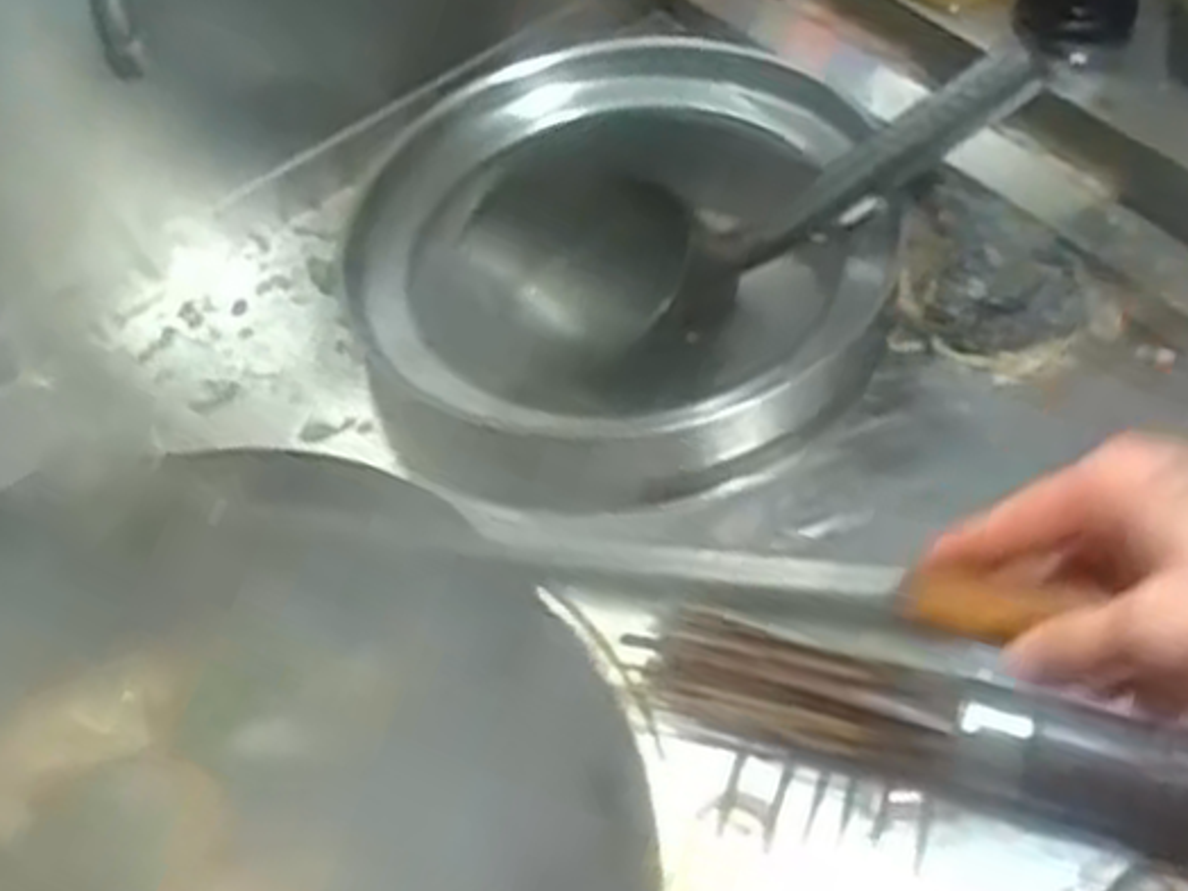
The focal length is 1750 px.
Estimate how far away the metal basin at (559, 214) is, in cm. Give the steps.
Opposite edges: (339, 272), (899, 272)
Real size ≈ 31.8 cm
Size in pixels = 899 - 339 = 560 px
Distance = focal length · real size / size in pixels = 1750 · 31.8 / 560 = 99.4 cm
